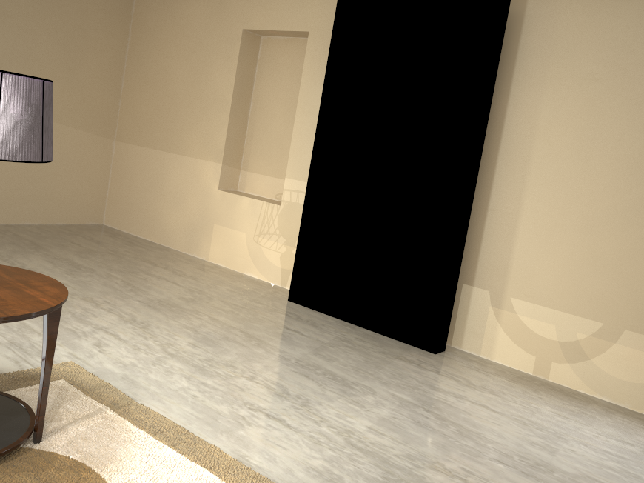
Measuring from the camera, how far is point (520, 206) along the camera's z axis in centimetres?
393

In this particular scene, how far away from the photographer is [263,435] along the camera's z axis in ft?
8.38

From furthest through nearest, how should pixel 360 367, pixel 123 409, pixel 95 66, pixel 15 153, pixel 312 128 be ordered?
pixel 95 66, pixel 312 128, pixel 360 367, pixel 123 409, pixel 15 153

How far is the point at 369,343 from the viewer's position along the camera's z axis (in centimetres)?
399

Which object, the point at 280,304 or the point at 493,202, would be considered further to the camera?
the point at 280,304

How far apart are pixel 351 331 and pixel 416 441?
4.79ft

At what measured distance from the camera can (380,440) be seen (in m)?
2.70

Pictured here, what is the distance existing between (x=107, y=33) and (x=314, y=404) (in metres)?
4.44

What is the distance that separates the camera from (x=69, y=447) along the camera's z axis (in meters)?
2.19

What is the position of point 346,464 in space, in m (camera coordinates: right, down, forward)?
(0.09, 0.81, 2.44)

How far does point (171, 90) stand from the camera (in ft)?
18.9

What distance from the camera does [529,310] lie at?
12.9 ft

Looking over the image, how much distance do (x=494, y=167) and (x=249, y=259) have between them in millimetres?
2132

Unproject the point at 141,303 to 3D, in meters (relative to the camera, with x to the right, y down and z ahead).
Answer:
(-1.10, 0.37, 3.99)

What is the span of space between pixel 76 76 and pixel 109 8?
2.35 ft

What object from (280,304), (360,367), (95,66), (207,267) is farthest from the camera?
(95,66)

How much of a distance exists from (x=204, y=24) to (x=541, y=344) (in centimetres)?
372

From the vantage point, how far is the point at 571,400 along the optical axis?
359 centimetres

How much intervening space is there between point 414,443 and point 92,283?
2464 millimetres

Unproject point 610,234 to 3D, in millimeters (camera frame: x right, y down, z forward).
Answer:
(1586, -41, 3640)

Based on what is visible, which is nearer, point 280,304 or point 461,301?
point 461,301

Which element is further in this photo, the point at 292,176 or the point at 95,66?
the point at 95,66

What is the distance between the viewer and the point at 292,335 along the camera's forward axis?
3871mm
